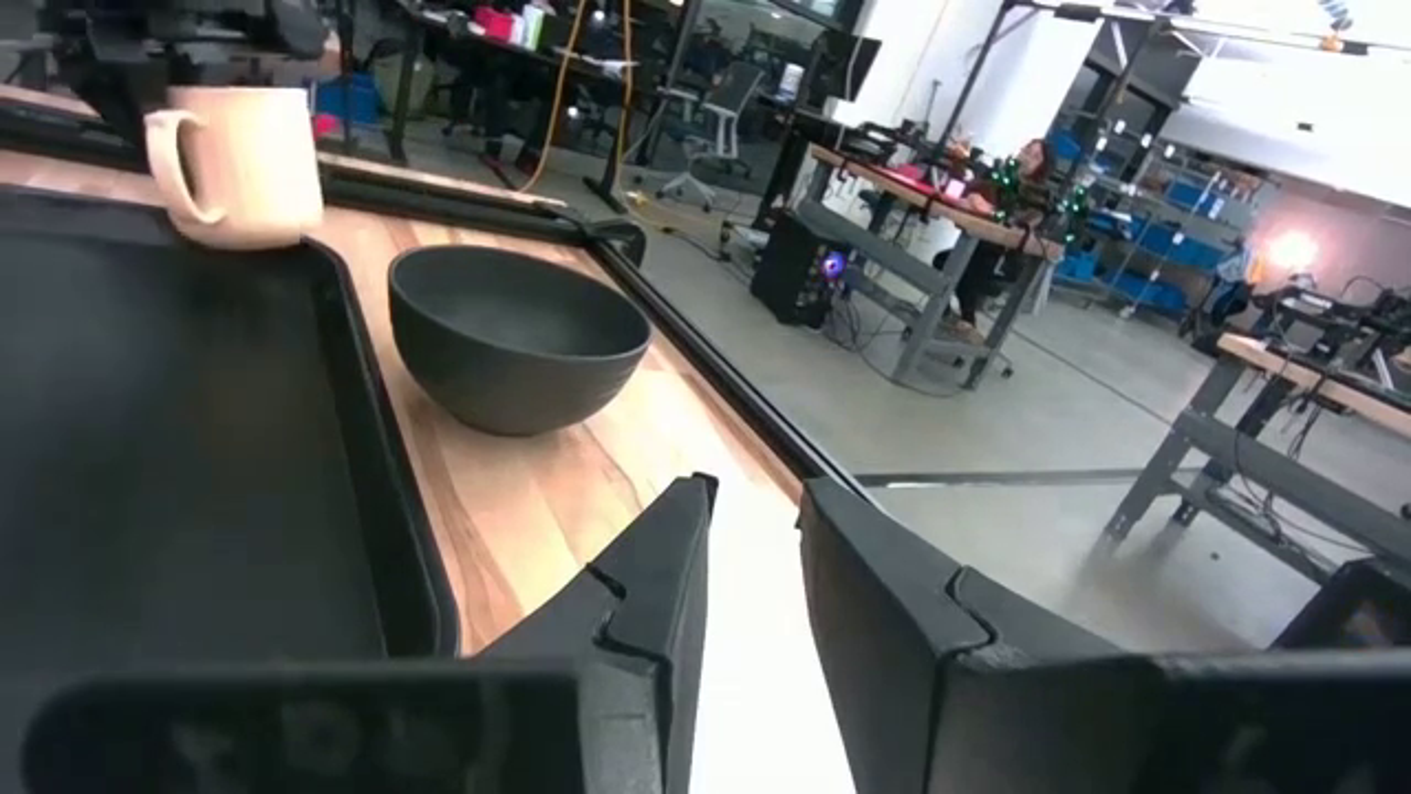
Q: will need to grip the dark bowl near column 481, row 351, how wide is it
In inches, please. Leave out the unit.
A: 4.9
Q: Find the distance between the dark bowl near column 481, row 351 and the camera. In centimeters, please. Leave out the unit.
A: 34.4
